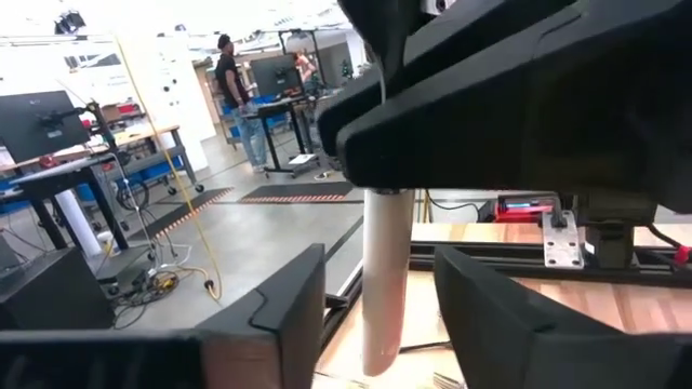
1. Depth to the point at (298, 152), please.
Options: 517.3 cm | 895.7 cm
517.3 cm
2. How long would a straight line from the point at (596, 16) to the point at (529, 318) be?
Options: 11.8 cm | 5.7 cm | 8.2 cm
5.7 cm
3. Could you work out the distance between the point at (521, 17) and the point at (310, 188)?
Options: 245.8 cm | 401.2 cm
401.2 cm
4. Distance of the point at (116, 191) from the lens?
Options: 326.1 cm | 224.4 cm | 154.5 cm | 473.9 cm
326.1 cm
